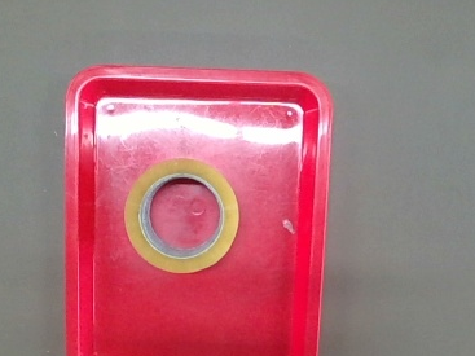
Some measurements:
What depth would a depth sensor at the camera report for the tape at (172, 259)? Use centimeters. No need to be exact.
49 centimeters

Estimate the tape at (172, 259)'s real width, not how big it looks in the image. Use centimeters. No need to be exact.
11 centimeters

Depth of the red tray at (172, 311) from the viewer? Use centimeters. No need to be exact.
55 centimeters

